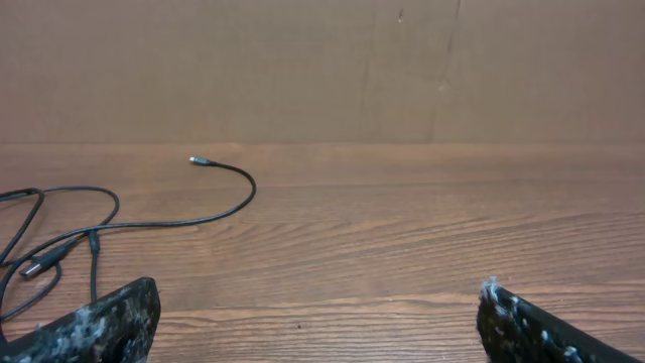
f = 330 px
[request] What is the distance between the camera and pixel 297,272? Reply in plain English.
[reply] The camera is 33.4 centimetres from pixel 297,272.
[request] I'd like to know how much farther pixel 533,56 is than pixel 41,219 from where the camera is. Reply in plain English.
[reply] Around 20.6 centimetres deeper.
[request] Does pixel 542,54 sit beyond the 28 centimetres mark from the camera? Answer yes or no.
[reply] Yes
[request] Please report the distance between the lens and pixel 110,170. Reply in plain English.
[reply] 49.5 centimetres from the camera.
